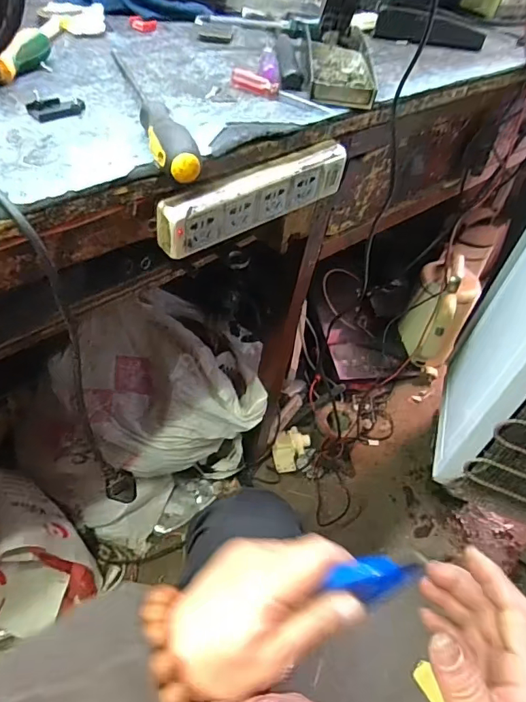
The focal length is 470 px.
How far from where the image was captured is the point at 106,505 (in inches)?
36.71

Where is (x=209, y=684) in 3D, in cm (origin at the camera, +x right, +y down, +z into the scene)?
(-3.3, 20.6, 29.1)

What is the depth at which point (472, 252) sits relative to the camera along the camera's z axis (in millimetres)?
1389

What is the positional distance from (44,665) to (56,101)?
447 mm

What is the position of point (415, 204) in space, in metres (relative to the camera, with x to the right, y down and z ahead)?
(0.252, -0.241, 0.776)

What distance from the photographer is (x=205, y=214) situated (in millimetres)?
411

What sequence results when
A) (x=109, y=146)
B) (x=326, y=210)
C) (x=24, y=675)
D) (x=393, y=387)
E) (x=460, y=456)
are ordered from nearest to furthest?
1. (x=24, y=675)
2. (x=109, y=146)
3. (x=326, y=210)
4. (x=460, y=456)
5. (x=393, y=387)

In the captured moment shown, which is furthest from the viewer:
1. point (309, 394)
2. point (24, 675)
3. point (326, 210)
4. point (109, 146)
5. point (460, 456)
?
point (309, 394)

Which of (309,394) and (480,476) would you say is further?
(309,394)

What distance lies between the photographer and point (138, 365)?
86.0 cm

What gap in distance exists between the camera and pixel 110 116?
1.415 feet

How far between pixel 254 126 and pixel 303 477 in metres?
0.829

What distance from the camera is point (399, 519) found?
1.078 metres

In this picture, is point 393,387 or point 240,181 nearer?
point 240,181

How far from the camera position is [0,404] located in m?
1.005

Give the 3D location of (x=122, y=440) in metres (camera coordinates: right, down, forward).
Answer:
(-0.248, 0.157, 0.827)

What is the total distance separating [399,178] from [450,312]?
1.888 feet

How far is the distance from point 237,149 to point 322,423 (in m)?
0.794

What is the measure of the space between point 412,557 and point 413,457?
240mm

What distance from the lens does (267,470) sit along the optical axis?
1076mm

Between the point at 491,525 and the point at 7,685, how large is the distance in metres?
1.053

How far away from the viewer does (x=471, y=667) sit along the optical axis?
277mm

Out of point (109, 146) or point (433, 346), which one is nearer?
point (109, 146)
